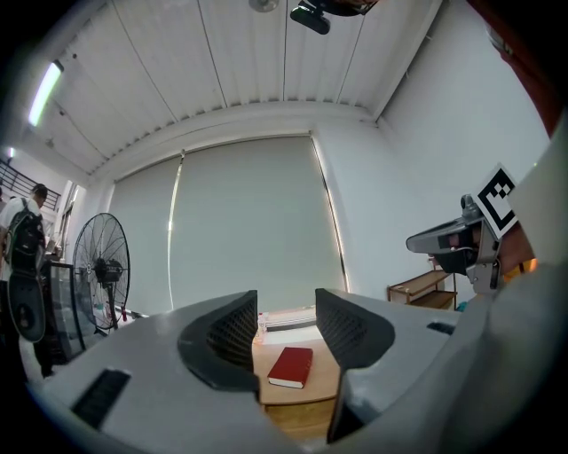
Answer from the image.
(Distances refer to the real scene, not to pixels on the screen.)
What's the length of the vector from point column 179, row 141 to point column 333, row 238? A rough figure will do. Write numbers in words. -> two hundred twenty-six centimetres
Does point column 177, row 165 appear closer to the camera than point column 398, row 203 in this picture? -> no
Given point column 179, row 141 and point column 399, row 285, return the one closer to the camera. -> point column 399, row 285
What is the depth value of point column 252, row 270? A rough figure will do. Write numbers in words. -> one hundred fifteen centimetres
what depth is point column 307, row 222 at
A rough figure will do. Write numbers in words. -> one hundred twenty-eight centimetres
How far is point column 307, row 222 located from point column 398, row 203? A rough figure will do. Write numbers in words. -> ninety-nine centimetres
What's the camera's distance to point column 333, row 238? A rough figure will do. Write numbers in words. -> one hundred twenty-five centimetres
